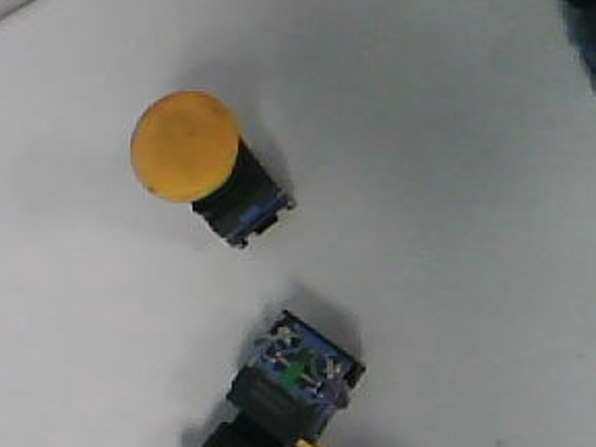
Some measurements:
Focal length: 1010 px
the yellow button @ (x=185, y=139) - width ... 38mm
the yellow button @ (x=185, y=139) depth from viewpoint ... 339mm
